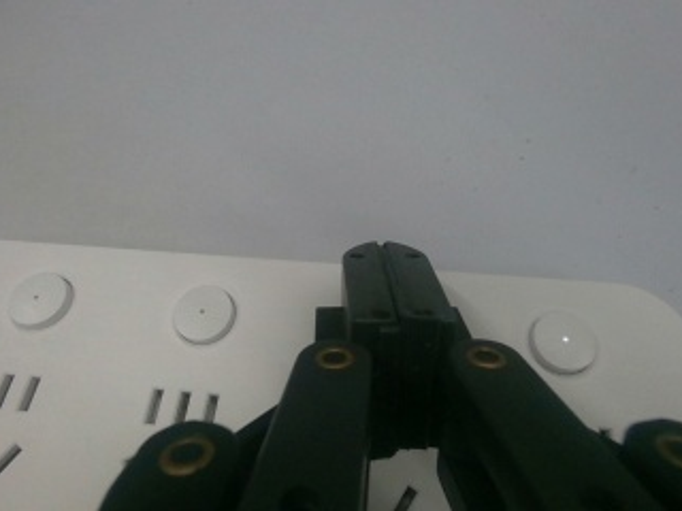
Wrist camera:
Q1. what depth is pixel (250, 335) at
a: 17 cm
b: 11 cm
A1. b

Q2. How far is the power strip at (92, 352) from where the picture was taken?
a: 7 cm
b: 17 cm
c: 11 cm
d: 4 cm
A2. c

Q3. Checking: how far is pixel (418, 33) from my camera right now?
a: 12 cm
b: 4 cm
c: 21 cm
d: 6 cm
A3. c

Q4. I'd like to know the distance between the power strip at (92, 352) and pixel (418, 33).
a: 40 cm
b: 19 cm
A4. b

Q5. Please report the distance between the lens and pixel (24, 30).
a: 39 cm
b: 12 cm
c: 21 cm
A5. c

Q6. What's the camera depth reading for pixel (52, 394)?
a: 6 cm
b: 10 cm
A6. b

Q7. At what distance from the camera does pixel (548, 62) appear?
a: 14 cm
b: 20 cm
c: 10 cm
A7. b

